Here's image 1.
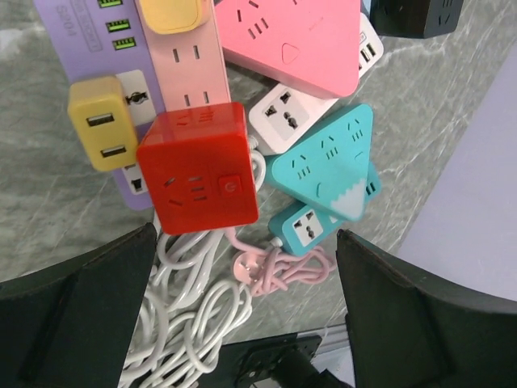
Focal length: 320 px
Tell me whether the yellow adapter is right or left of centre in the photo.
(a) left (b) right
(a)
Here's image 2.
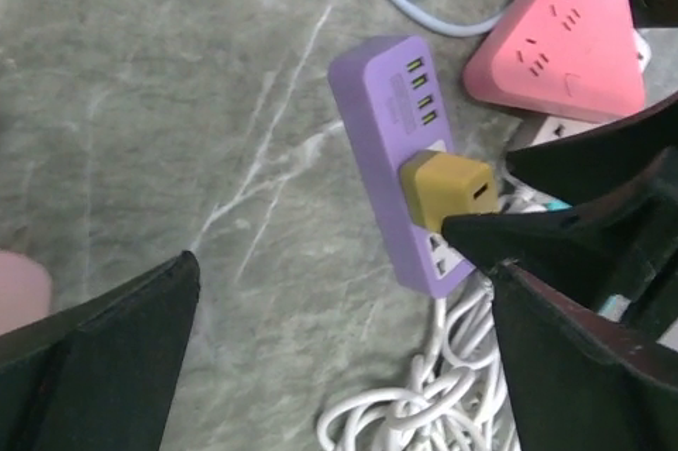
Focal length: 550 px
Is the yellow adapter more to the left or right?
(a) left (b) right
(b)
